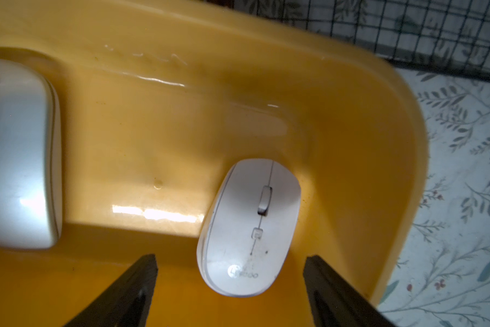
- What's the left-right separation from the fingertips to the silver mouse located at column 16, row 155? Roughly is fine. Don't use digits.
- left: eleven centimetres
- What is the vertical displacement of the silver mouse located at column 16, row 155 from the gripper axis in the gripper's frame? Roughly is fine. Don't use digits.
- up: five centimetres
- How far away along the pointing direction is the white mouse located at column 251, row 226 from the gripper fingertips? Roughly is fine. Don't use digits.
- three centimetres
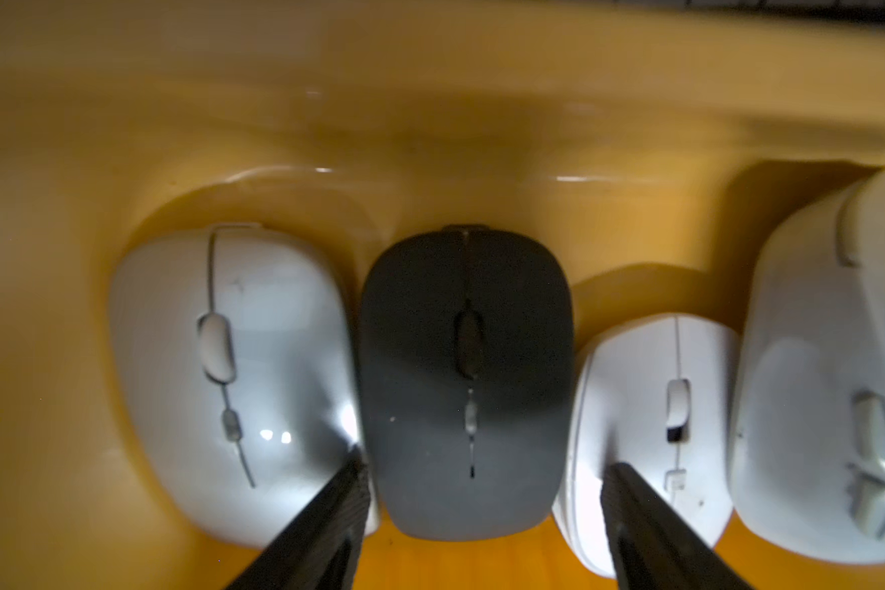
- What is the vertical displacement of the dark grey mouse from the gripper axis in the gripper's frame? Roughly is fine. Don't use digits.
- up: three centimetres
